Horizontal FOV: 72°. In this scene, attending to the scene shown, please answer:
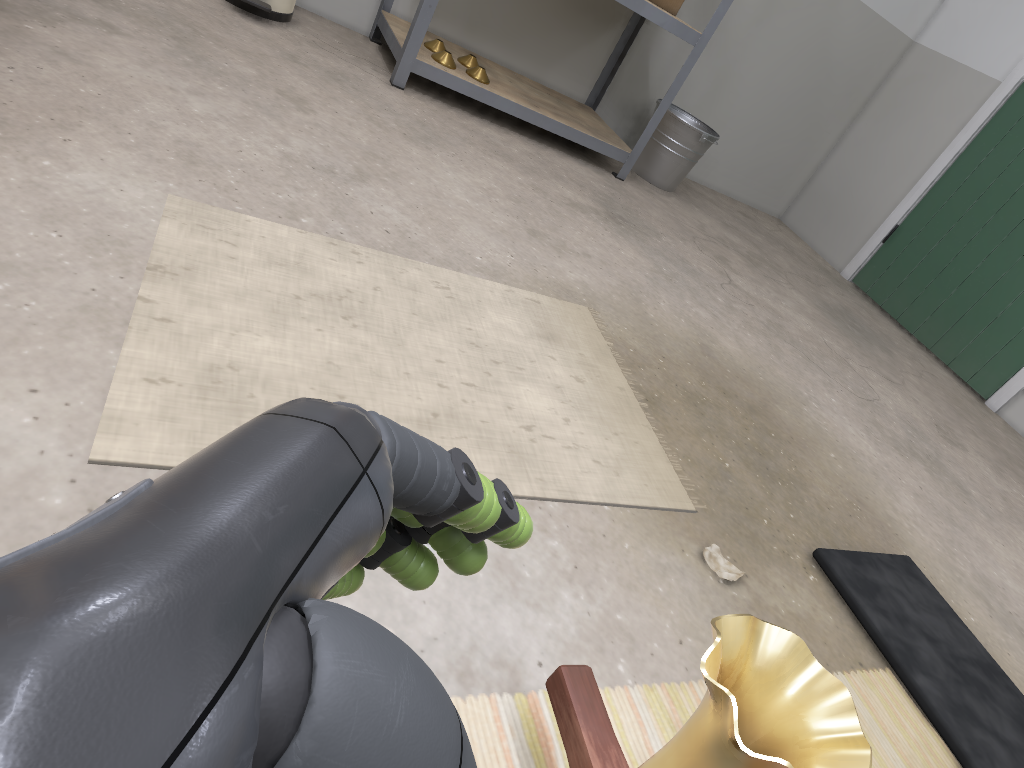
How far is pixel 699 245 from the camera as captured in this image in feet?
7.71

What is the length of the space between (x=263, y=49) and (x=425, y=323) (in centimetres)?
111.0

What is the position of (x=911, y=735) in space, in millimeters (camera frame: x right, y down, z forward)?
(521, 458, 919)

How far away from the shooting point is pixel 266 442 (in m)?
0.12

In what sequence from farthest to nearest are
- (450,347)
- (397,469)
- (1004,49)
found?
(1004,49) → (450,347) → (397,469)

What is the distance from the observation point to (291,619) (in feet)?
0.31

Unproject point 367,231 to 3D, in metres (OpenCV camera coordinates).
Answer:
(-0.264, -0.279, 1.289)

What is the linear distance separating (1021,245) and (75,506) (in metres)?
3.00

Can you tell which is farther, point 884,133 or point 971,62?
point 884,133

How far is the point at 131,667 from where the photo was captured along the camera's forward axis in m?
0.07

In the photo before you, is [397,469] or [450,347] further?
[450,347]

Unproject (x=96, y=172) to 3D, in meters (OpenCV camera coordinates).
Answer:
(-0.605, -0.308, 1.026)

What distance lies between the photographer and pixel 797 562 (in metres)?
1.12

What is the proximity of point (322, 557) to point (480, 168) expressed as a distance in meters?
1.87

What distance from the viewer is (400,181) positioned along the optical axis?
5.074 feet

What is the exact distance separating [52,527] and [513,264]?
1045 mm

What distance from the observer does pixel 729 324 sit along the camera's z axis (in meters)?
1.86

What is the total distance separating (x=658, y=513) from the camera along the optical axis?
103.8 cm

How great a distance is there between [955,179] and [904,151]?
0.927 feet

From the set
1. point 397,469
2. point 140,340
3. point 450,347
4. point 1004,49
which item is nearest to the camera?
point 397,469

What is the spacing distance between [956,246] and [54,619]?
3.25 metres

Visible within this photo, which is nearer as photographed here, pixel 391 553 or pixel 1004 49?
pixel 391 553

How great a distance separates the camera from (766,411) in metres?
1.53
